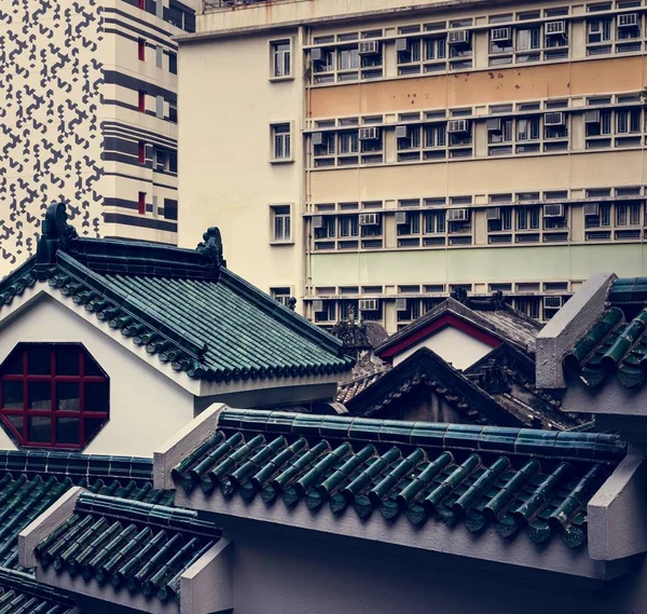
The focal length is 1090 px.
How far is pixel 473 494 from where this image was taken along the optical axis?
26.9ft

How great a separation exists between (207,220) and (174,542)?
39.7m

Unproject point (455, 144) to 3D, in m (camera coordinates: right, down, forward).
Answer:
(5.38, -6.63, 44.34)

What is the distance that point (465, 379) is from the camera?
18062mm

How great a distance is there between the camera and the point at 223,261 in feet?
60.9

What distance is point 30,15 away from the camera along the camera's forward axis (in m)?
54.5

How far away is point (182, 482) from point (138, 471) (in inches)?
152

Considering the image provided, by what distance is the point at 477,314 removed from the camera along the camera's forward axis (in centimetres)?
2817

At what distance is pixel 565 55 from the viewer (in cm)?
4244

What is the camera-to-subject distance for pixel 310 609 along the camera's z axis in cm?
988

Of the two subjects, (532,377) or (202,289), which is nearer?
(202,289)

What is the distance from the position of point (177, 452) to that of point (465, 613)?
3.13m

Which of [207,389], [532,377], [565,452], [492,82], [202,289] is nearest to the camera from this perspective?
[565,452]

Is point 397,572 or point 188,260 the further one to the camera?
point 188,260

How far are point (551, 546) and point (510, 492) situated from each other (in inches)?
23.3

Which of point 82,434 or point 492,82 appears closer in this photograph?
point 82,434

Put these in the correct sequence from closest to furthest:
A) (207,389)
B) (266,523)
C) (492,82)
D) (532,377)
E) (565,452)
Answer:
(565,452) < (266,523) < (207,389) < (532,377) < (492,82)

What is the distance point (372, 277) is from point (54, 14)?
2187cm

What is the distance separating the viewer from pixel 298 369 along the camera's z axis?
16359mm

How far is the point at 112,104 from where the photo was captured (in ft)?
173

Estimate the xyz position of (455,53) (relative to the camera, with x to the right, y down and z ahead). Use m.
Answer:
(5.40, -10.35, 44.47)

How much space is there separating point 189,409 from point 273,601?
4406 mm

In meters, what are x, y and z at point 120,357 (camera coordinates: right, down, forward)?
(-2.72, 0.68, 14.58)
